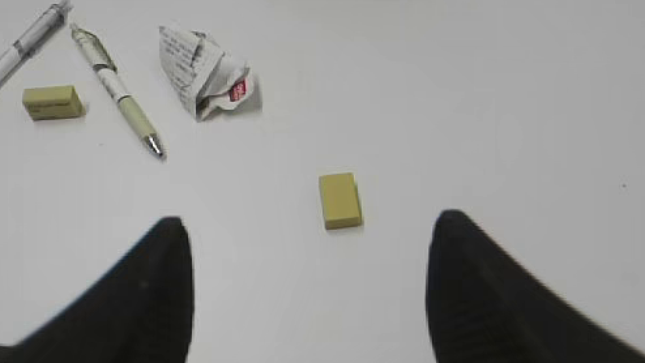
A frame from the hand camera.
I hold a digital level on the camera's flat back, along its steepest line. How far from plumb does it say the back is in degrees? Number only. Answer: 57
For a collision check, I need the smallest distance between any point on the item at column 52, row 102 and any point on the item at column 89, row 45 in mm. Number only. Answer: 18
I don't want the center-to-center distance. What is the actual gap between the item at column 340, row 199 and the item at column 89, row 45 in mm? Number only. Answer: 103
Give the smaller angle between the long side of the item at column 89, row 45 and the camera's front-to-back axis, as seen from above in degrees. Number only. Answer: 33
